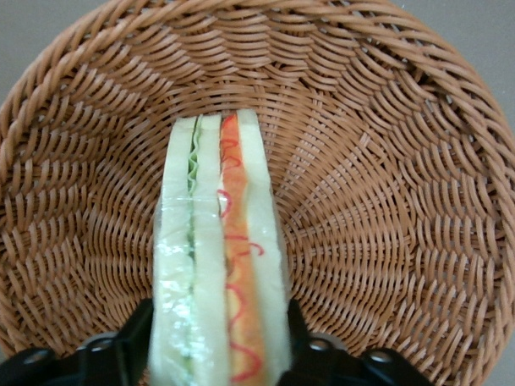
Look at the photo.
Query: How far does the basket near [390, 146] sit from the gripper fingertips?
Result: It's 5.4in.
